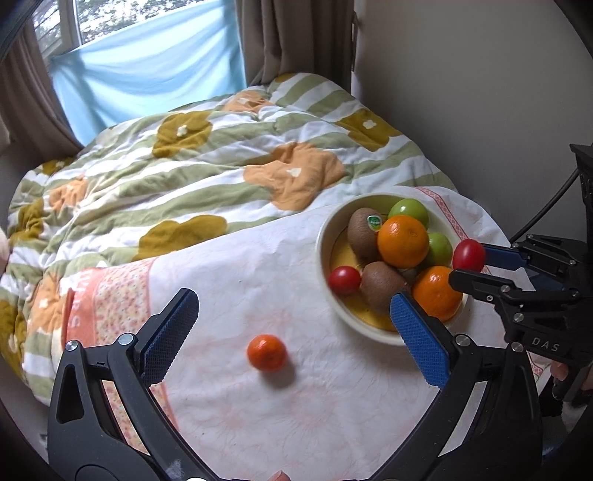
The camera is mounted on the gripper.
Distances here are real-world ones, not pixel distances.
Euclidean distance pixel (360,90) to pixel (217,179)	39.8 in
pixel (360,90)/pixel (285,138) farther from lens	pixel (360,90)
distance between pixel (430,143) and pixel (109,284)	44.1 in
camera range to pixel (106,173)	24.7 in
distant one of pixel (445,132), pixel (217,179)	pixel (445,132)
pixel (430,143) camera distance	32.0 in
